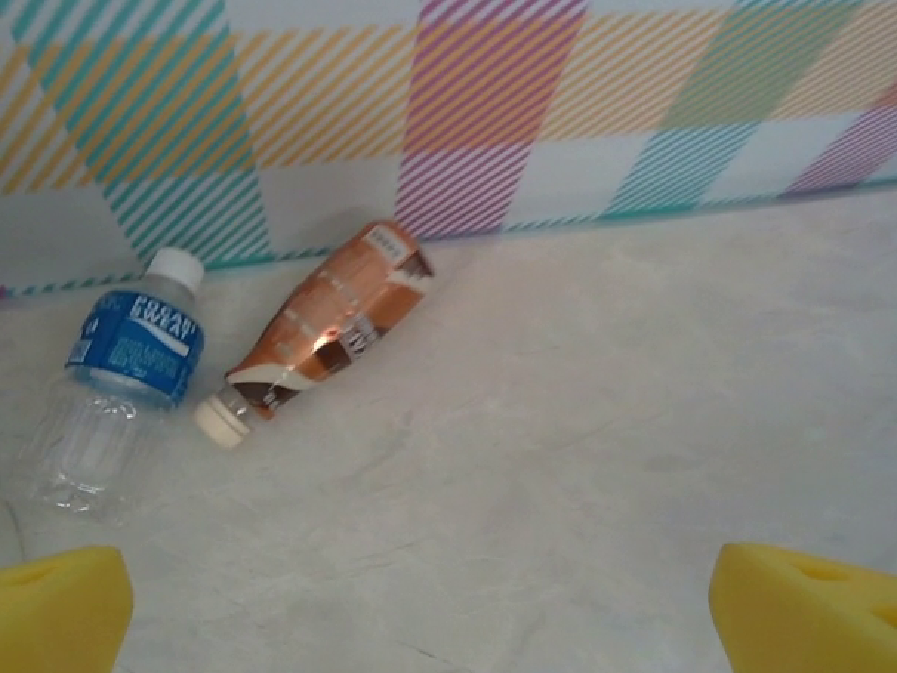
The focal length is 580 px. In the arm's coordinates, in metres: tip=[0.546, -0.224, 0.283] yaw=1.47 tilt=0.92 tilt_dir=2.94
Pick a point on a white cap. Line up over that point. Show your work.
White cap: at (178, 265)
Where the gripper would land: (354, 625)
Gap right in the picture ≈ -0.116 m
Gap up in the picture ≈ 0.193 m
Picture right, in the arm's axes = (cos(yaw), sin(yaw)) = (cos(1.47), sin(1.47)) = (0.101, 0.995)
Picture up, in the arm's axes = (-sin(yaw), cos(yaw)) = (-0.995, 0.101)
Move = gap right × picture right + gap up × picture up = -0.116 × (0.101, 0.995) + 0.193 × (-0.995, 0.101) = (-0.204, -0.096) m
New position = tip + move = (0.546, -0.224) + (-0.204, -0.096) = (0.342, -0.320) m
Length of the move = √((-0.204)² + (-0.096)²) = 0.225 m
Lined up to begin with (within 0.02 m)? 0.225 ≥ 0.02, so no
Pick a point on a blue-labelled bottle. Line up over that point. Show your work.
Blue-labelled bottle: at (86, 457)
Where the gripper would land: (354, 625)
Gap right in the picture ≈ -0.141 m
Gap up in the picture ≈ 0.075 m
Picture right, in the arm's axes = (cos(yaw), sin(yaw)) = (cos(1.47), sin(1.47)) = (0.101, 0.995)
Picture up, in the arm's axes = (-sin(yaw), cos(yaw)) = (-0.995, 0.101)
Move = gap right × picture right + gap up × picture up = -0.141 × (0.101, 0.995) + 0.075 × (-0.995, 0.101) = (-0.089, -0.133) m
New position = tip + move = (0.546, -0.224) + (-0.089, -0.133) = (0.457, -0.357) m
Length of the move = √((-0.089)² + (-0.133)²) = 0.160 m
Lined up to begin with (within 0.02 m)? 0.160 ≥ 0.02, so no
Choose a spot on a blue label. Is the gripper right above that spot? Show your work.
Blue label: at (142, 339)
Where the gripper would land: (354, 625)
Gap right in the picture ≈ -0.121 m
Gap up in the picture ≈ 0.136 m
Picture right, in the arm's axes = (cos(yaw), sin(yaw)) = (cos(1.47), sin(1.47)) = (0.101, 0.995)
Picture up, in the arm's axes = (-sin(yaw), cos(yaw)) = (-0.995, 0.101)
Move = gap right × picture right + gap up × picture up = -0.121 × (0.101, 0.995) + 0.136 × (-0.995, 0.101) = (-0.148, -0.107) m
New position = tip + move = (0.546, -0.224) + (-0.148, -0.107) = (0.398, -0.331) m
Length of the move = √((-0.148)² + (-0.107)²) = 0.183 m
Lined up (within 0.02 m)? 0.183 ≥ 0.02, so no
